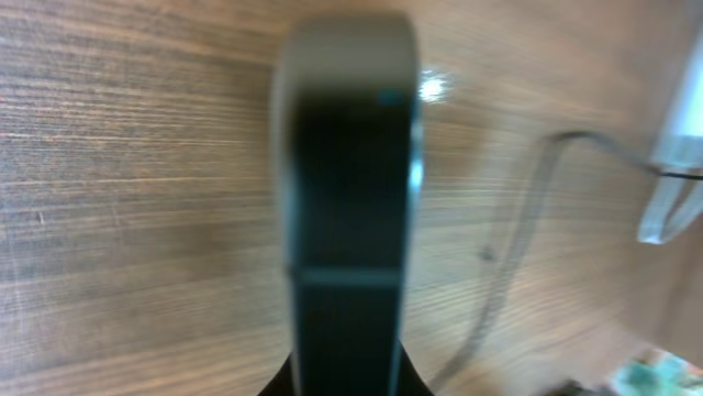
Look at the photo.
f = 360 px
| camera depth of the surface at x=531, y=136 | 24.3 cm. |
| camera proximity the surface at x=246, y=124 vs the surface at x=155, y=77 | The surface at x=155, y=77. |
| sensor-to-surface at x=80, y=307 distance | 12.9 cm. |
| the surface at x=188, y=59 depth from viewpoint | 12.2 cm. |
